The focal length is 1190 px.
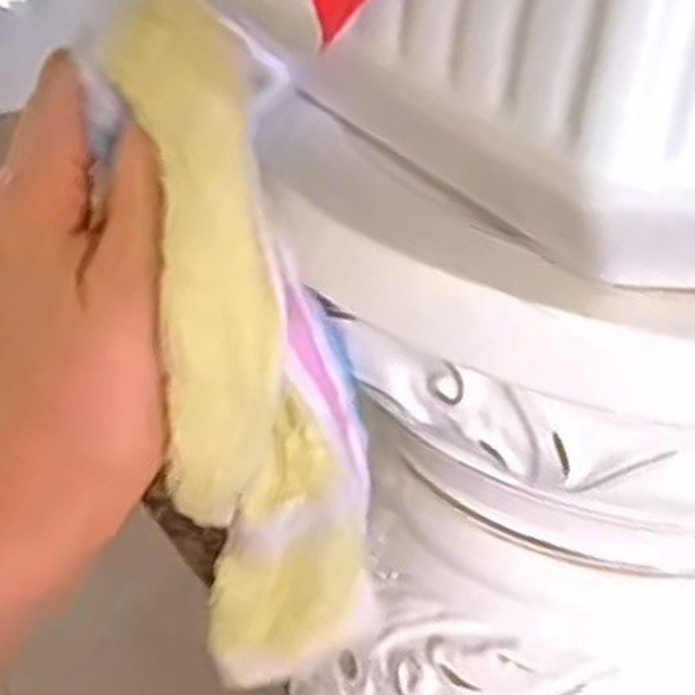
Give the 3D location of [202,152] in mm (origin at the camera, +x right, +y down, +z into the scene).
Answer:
(-34, -45, 279)

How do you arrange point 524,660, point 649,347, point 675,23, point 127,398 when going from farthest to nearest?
point 524,660 → point 127,398 → point 649,347 → point 675,23

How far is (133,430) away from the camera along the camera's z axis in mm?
305

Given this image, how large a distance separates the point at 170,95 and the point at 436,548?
0.181 metres

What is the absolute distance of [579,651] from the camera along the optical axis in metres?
0.363

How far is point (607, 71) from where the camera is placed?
0.707 feet

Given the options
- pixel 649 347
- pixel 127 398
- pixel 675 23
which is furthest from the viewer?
pixel 127 398

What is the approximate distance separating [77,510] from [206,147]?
4.01 inches

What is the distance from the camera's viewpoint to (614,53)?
0.703 ft

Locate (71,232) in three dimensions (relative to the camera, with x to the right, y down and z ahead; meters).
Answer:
(-0.071, -0.029, 0.305)

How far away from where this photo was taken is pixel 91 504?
310 millimetres

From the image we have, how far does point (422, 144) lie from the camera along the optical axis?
28.2 cm

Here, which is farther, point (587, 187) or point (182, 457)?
point (182, 457)

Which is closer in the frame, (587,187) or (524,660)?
(587,187)

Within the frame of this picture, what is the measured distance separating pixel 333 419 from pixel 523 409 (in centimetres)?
5.4

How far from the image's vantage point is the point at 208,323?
0.937ft

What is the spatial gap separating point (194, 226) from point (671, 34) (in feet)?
0.386

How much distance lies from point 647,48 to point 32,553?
199 millimetres

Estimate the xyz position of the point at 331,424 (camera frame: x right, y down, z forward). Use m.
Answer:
(-0.004, 0.021, 0.317)

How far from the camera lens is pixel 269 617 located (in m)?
0.335

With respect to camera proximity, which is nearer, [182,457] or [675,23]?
[675,23]

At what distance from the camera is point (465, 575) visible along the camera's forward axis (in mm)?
384
